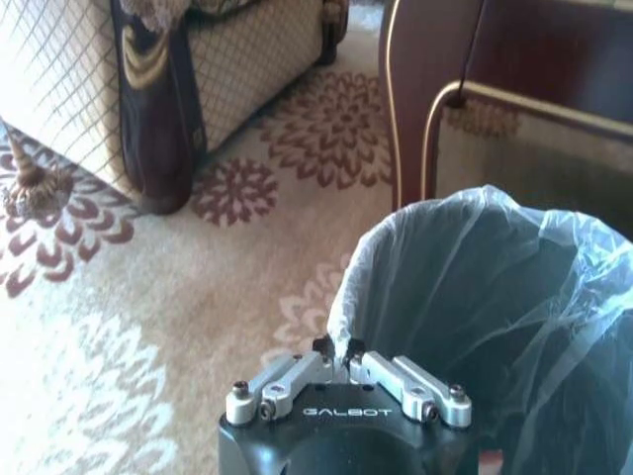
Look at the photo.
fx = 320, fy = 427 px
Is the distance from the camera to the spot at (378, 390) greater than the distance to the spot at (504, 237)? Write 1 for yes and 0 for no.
0
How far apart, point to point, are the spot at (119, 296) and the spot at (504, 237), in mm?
647 mm.
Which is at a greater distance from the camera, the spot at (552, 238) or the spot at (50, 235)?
The spot at (50, 235).
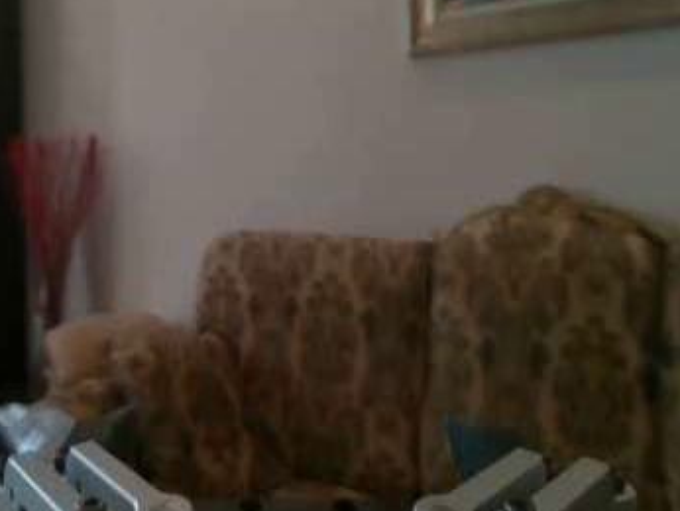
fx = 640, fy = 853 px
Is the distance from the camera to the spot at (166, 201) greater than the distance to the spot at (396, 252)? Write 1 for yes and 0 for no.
1
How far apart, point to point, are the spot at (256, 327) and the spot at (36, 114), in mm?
1500 mm.
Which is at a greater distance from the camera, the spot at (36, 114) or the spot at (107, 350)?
The spot at (36, 114).
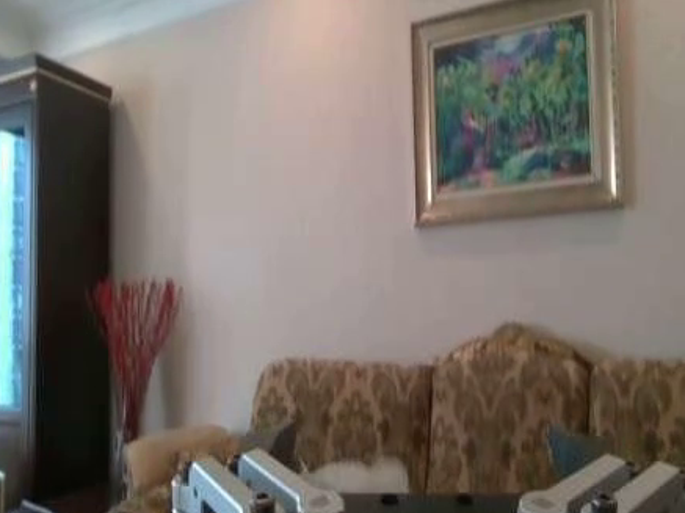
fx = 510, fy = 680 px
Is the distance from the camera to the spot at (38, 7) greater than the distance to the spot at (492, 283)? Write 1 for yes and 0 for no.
1
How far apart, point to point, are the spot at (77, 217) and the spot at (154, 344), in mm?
674 mm.
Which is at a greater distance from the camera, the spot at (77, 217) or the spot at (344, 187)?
The spot at (77, 217).
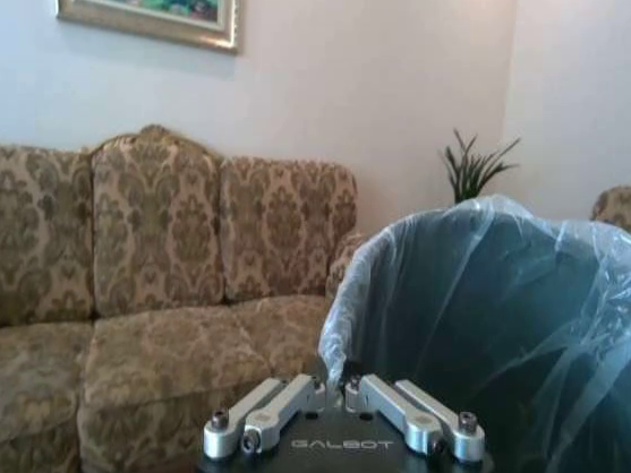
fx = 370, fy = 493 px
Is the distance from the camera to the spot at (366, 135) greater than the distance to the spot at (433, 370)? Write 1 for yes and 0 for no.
1
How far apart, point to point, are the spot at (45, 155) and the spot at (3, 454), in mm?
889 mm.
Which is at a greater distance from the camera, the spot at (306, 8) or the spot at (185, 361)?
The spot at (306, 8).
